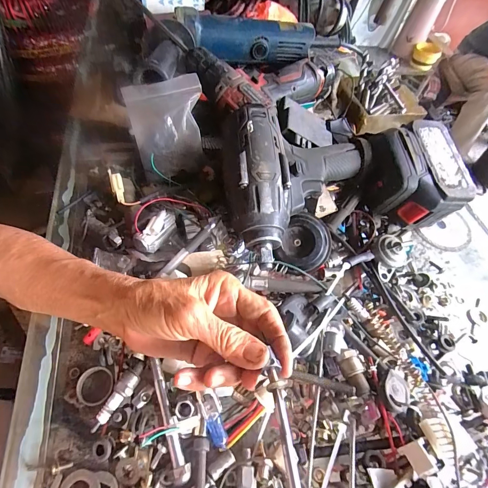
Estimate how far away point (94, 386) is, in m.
0.263
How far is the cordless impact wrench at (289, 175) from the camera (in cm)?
35.4
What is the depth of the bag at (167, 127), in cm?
38.2
